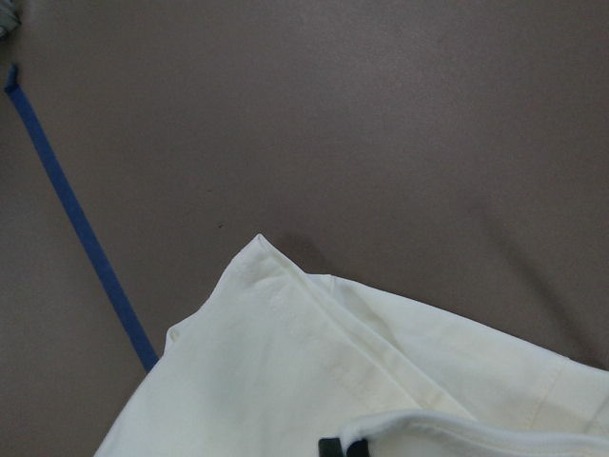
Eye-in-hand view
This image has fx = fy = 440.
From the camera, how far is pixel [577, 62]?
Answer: 8.3 inches
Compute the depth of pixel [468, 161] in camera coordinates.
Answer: 8.5 inches
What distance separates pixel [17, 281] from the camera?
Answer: 10.6 inches
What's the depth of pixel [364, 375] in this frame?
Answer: 8.5 inches
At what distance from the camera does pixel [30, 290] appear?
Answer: 10.5 inches
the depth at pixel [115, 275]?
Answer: 10.0 inches
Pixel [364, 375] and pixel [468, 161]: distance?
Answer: 4.6 inches
